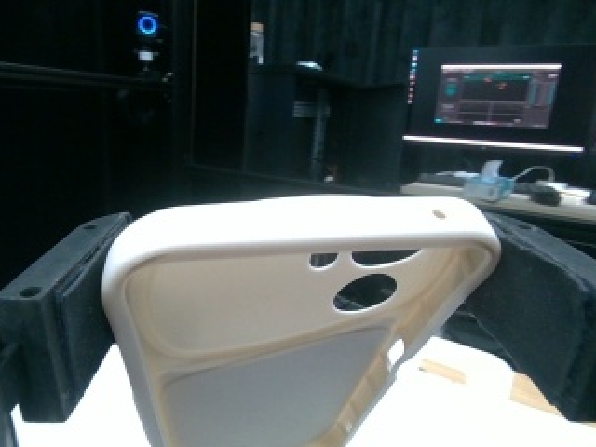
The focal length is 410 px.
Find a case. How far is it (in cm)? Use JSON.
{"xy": [278, 297], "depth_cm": 8.7}
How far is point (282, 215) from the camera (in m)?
0.08
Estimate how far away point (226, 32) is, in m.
1.53
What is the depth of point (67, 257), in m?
0.08
